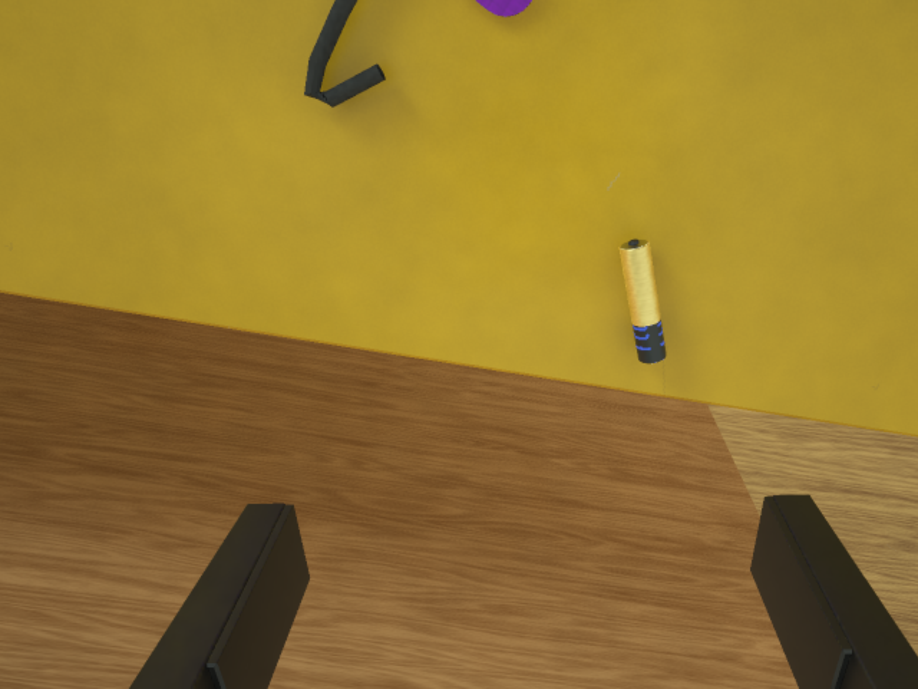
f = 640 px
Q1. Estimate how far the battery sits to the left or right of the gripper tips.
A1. Right 4.0 centimetres

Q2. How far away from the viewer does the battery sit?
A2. 22.2 centimetres

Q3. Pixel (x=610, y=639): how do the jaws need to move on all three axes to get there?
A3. Right 6.1 centimetres, down 33.2 centimetres and forward 24.0 centimetres

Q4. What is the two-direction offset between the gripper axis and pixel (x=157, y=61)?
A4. Left 11.6 centimetres and up 8.2 centimetres

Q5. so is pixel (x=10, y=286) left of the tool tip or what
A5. Yes

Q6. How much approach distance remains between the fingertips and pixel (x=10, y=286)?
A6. 12.3 centimetres

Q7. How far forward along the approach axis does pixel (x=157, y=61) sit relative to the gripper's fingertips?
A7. 12.5 centimetres

